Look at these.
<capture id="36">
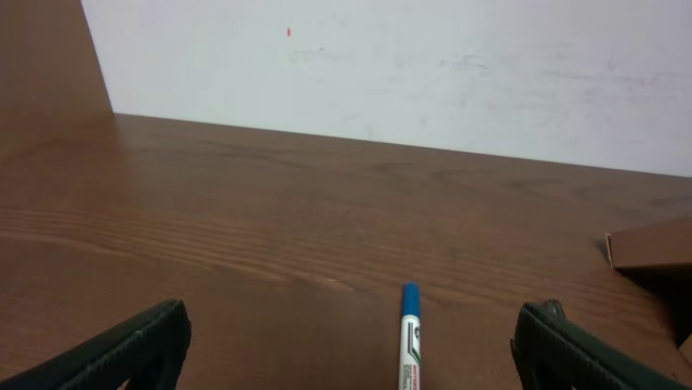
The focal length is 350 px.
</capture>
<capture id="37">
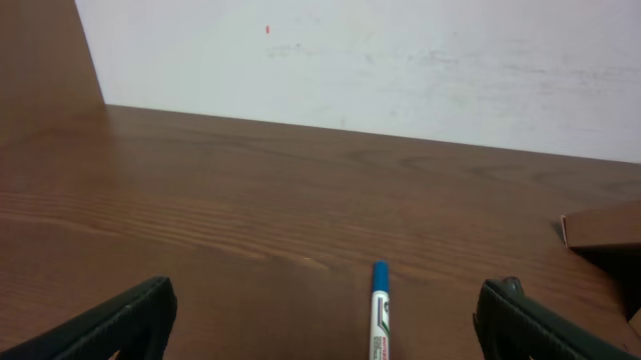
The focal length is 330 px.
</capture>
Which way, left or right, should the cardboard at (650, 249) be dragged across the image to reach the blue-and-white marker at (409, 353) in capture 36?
left
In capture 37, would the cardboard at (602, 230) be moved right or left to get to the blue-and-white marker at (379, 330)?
left
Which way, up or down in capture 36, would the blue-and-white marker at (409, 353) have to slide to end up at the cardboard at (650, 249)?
up
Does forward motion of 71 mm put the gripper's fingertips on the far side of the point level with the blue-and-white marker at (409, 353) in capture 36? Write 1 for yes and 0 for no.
0
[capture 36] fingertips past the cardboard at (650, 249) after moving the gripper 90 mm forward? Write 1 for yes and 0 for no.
0
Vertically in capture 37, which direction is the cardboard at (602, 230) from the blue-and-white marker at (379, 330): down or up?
up
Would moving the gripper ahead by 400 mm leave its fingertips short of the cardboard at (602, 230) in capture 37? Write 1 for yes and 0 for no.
0
